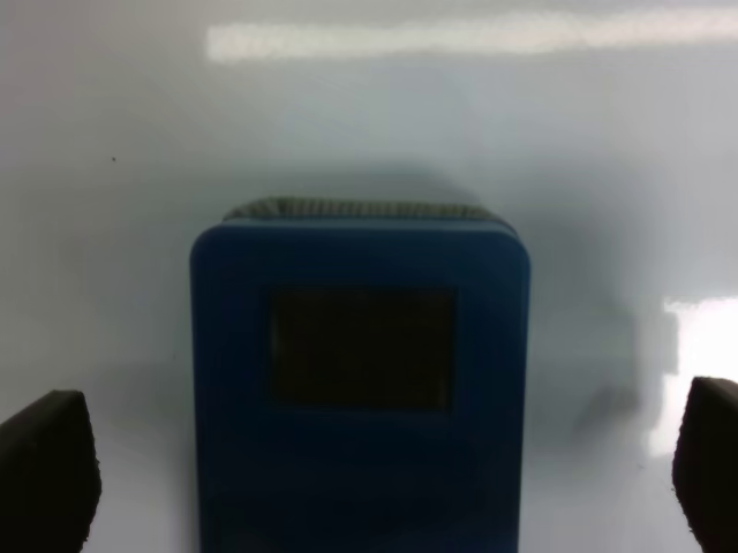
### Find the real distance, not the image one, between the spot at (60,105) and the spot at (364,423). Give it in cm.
8.2cm.

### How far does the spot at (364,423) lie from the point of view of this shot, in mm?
106mm.

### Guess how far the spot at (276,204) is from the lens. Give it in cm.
12.5cm.

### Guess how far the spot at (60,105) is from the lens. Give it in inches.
5.2in.

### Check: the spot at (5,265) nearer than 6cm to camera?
No.

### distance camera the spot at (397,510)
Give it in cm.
10.7cm.

